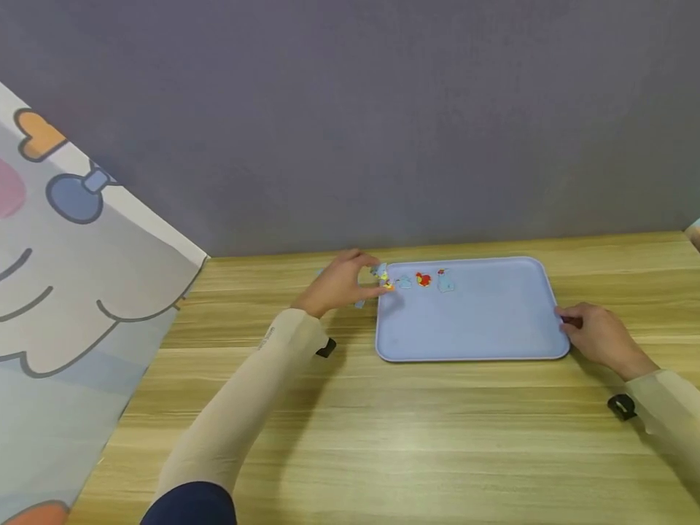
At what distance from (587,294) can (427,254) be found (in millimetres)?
308

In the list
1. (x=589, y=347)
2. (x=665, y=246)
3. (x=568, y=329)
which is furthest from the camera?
(x=665, y=246)

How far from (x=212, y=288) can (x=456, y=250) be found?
1.720 ft

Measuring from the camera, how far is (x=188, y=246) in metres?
0.739

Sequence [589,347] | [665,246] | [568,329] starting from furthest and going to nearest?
[665,246], [568,329], [589,347]

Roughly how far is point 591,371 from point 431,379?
23.6 centimetres

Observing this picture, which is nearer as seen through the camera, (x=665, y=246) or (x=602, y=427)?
(x=602, y=427)

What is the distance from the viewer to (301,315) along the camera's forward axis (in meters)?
0.452

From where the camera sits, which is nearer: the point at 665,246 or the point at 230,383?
the point at 230,383

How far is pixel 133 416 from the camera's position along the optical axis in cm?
57.7

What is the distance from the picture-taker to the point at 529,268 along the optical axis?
0.572 metres

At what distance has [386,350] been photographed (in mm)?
538

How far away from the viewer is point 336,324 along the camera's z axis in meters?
0.599

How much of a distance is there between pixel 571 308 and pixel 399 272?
1.001ft

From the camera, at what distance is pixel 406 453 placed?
1.442 ft

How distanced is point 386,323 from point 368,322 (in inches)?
1.25

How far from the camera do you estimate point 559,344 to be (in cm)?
46.4

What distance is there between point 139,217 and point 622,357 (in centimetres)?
78.2

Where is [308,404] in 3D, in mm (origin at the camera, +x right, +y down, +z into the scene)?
(-63, 243, 521)

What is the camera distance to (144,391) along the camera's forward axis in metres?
0.607

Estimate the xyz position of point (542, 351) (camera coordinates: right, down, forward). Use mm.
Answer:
(293, 151, 467)

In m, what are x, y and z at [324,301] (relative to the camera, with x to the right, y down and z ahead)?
(-0.035, 0.062, 0.477)

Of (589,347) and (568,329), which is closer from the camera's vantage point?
(589,347)
